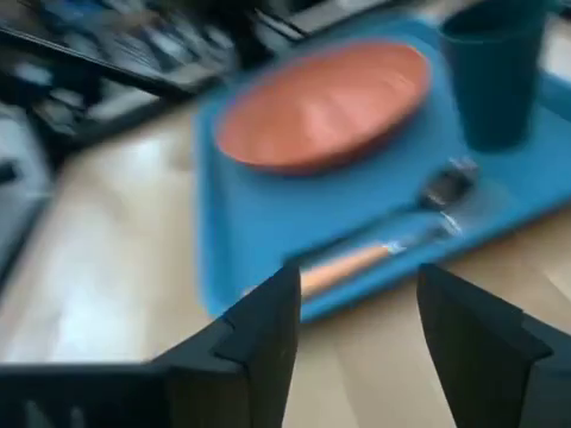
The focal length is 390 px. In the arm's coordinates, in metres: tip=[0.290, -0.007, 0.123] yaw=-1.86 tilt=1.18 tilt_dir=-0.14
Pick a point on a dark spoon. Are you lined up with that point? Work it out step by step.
Dark spoon: pixel (447, 186)
Spot straight below the gripper: (436, 426)
Offset right in the picture ≈ 0.042 m
Offset up in the picture ≈ 0.171 m
Picture right, in the arm's axes = (cos(yaw), sin(yaw)) = (cos(-1.86), sin(-1.86)) = (-0.285, -0.958)
Picture up, in the arm's axes = (-sin(yaw), cos(yaw)) = (0.958, -0.285)
Move = offset right × picture right + offset up × picture up = 0.042 × (-0.285, -0.958) + 0.171 × (0.958, -0.285) = (0.152, -0.089) m
New position = tip + move = (0.290, -0.007) + (0.152, -0.089) = (0.442, -0.096) m
Distance to move = √(0.152² + (-0.089)²) = 0.176 m
Lined up (within 0.02 m)? 0.176 ≥ 0.02, so no
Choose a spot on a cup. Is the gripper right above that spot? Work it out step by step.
Cup: pixel (499, 67)
Spot straight below the gripper: (436, 426)
Offset right in the picture ≈ 0.093 m
Offset up in the picture ≈ 0.201 m
Picture right, in the arm's axes = (cos(yaw), sin(yaw)) = (cos(-1.86), sin(-1.86)) = (-0.285, -0.958)
Picture up, in the arm's axes = (-sin(yaw), cos(yaw)) = (0.958, -0.285)
Move = offset right × picture right + offset up × picture up = 0.093 × (-0.285, -0.958) + 0.201 × (0.958, -0.285) = (0.166, -0.146) m
New position = tip + move = (0.290, -0.007) + (0.166, -0.146) = (0.456, -0.153) m
Distance to move = √(0.166² + (-0.146)²) = 0.221 m
Lined up (within 0.02 m)? 0.221 ≥ 0.02, so no
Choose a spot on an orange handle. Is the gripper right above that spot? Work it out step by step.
Orange handle: pixel (324, 275)
Spot straight below the gripper: (436, 426)
Offset right in the picture ≈ -0.061 m
Offset up in the picture ≈ 0.106 m
Picture right, in the arm's axes = (cos(yaw), sin(yaw)) = (cos(-1.86), sin(-1.86)) = (-0.285, -0.958)
Picture up, in the arm's axes = (-sin(yaw), cos(yaw)) = (0.958, -0.285)
Move = offset right × picture right + offset up × picture up = -0.061 × (-0.285, -0.958) + 0.106 × (0.958, -0.285) = (0.119, 0.028) m
New position = tip + move = (0.290, -0.007) + (0.119, 0.028) = (0.409, 0.021) m
Distance to move = √(0.119² + 0.028²) = 0.122 m
Lined up (within 0.02 m)? 0.122 ≥ 0.02, so no
